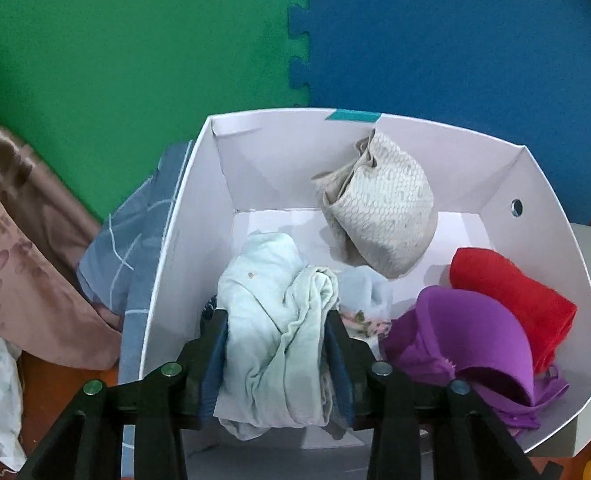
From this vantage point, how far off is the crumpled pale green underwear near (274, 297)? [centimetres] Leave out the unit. 12.3
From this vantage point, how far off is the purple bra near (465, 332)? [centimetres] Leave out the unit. 11.6
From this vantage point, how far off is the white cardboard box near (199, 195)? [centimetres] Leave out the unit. 16.4
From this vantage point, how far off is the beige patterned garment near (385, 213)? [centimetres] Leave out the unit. 18.0
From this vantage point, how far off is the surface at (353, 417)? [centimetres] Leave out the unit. 6.4
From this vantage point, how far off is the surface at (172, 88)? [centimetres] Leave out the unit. 30.6
